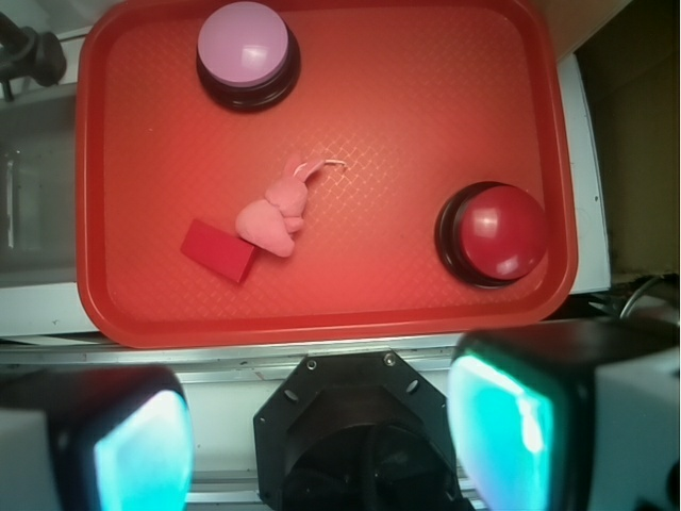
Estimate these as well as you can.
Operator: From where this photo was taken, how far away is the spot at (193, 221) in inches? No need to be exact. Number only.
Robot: 11
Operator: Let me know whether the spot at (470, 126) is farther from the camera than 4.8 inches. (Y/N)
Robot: Y
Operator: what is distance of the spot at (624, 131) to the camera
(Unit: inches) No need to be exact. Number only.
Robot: 11
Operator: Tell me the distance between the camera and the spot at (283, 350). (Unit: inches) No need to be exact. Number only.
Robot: 11
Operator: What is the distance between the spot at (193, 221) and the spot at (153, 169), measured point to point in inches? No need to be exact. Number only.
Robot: 2
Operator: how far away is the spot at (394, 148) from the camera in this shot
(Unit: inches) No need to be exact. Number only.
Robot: 12
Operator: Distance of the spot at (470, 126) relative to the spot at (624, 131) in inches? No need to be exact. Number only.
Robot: 5
